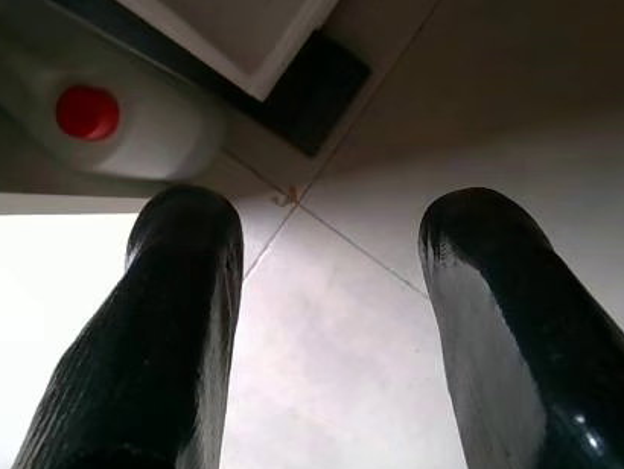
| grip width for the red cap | 45mm. |
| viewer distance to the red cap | 445mm. |
